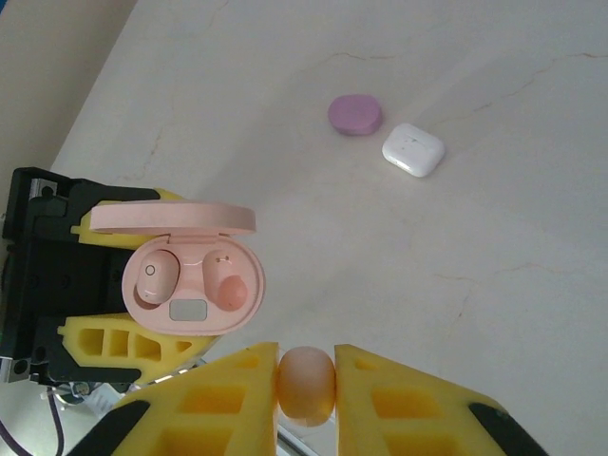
distance camera the pale purple case at (x=355, y=115)
In centimeters, please.
=> 40.8
Figure out the depth difference between the spot at (x=118, y=177) and the closer white case at (x=413, y=149)
In centimeters, please.
=> 18.4
Is the spot at (x=365, y=237) further away from the camera than the spot at (x=220, y=288)? Reply YES or NO.
=> YES
Let me know the depth of the spot at (x=302, y=169). In centimeters, please.
=> 44.8
What is the distance between the camera and the spot at (x=333, y=103) (centimeters)?
=> 42.1
Which is closer to where the photo was taken from, the spot at (x=583, y=271) or the spot at (x=123, y=302)?
=> spot at (x=123, y=302)
Please compute the straight-line distance between the spot at (x=123, y=302) and the white case at (x=413, y=149). In centimeters, please.
=> 30.6
